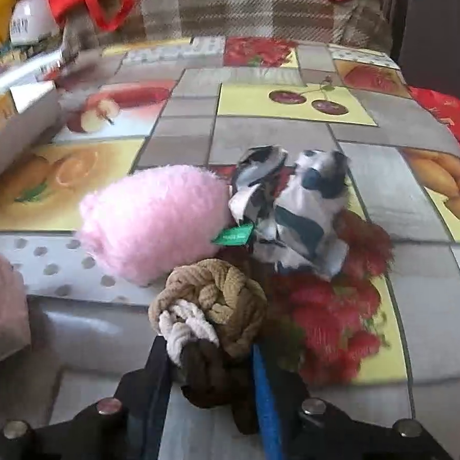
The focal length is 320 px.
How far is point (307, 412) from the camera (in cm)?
7.5
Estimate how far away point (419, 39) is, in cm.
44.8
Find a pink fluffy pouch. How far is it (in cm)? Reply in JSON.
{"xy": [152, 222], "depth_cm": 13.6}
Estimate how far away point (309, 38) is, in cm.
50.2
